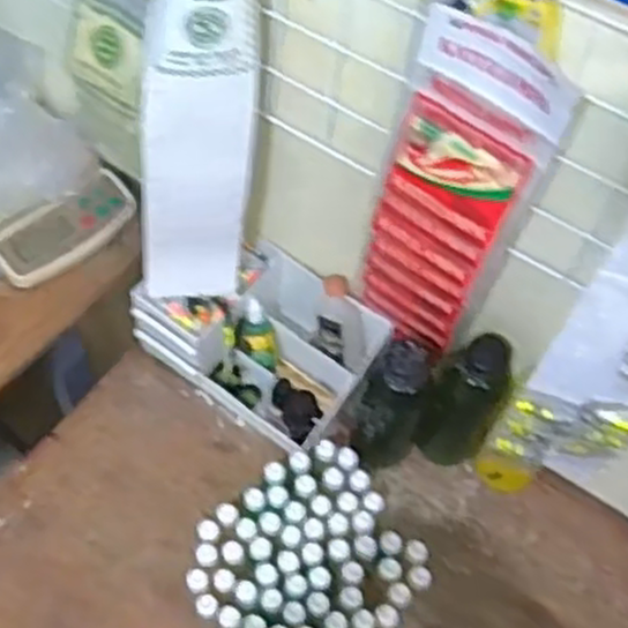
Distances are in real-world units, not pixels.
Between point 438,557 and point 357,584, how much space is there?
0.324 ft

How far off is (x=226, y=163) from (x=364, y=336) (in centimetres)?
24.8

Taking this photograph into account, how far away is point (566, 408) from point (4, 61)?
0.66m

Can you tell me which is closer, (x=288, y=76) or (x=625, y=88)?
(x=625, y=88)

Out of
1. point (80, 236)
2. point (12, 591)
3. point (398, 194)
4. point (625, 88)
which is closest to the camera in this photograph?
point (625, 88)

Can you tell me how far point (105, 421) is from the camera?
943 mm

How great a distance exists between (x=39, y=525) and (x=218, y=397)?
0.709 ft

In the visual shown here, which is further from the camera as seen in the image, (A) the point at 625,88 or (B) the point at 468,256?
(B) the point at 468,256

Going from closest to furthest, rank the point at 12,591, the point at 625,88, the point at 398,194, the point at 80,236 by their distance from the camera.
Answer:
the point at 625,88, the point at 398,194, the point at 12,591, the point at 80,236

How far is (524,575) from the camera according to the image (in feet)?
2.88

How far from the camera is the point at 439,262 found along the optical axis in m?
0.75

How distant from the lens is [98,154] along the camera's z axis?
939 mm

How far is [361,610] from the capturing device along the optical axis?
80.5cm

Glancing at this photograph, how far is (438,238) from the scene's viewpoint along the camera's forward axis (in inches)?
28.70

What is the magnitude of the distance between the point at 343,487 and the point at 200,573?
0.16 metres

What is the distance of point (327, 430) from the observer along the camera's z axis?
89.8 centimetres

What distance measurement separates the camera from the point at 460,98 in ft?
2.08

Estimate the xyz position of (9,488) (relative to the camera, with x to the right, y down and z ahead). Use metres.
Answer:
(-0.302, 0.172, 0.883)

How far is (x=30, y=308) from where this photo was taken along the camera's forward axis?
0.89 meters

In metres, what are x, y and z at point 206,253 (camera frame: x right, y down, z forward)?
(-0.106, -0.060, 0.866)

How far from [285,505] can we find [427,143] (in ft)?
1.24

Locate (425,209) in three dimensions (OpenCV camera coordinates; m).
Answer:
(0.088, -0.084, 0.717)
